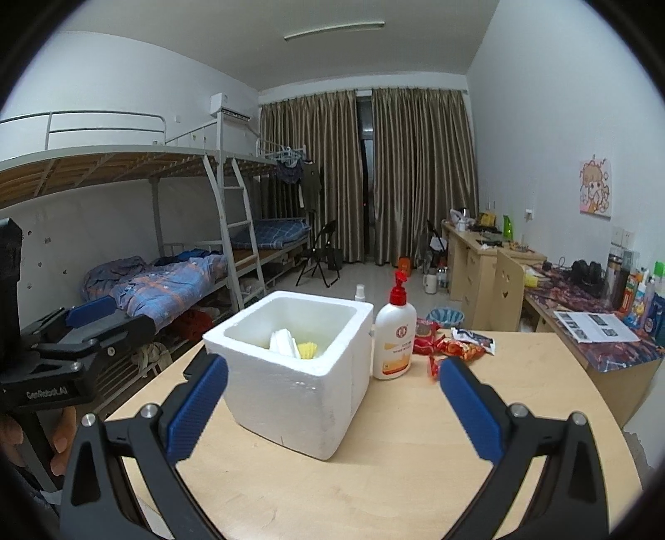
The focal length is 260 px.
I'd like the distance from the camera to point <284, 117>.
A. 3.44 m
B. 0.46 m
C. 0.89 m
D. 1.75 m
A
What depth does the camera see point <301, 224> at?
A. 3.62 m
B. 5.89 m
A
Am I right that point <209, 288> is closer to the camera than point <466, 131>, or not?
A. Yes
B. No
A
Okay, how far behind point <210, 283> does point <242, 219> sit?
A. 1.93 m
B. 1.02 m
A
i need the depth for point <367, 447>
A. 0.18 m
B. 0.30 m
B
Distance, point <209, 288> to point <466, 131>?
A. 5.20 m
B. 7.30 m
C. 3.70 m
C
